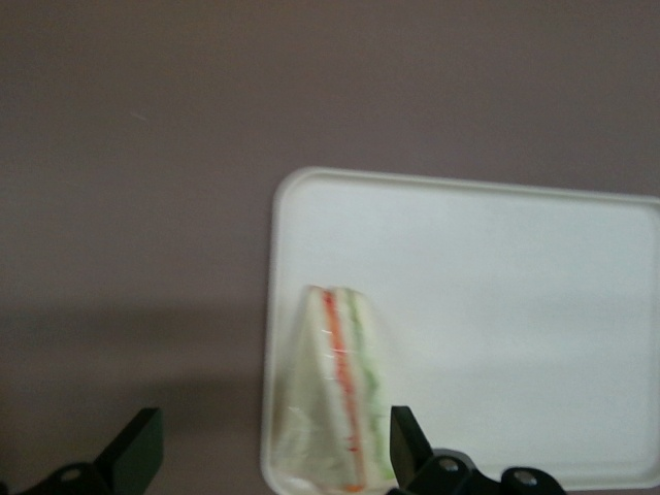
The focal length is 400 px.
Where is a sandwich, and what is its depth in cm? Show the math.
Location: (336, 402)
Endpoints: (275, 395), (384, 387)
Size in pixels = sqrt((384 - 275)**2 + (395 - 387)**2) = 109 px
True size ~ 9.2 cm
Distance = focal length * true size / size in pixels = 400 * 9.2 / 109 = 33.8 cm
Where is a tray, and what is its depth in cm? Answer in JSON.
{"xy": [494, 310], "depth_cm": 36.0}
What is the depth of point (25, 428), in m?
0.302
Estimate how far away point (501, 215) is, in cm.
36.5
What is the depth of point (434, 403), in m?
0.348
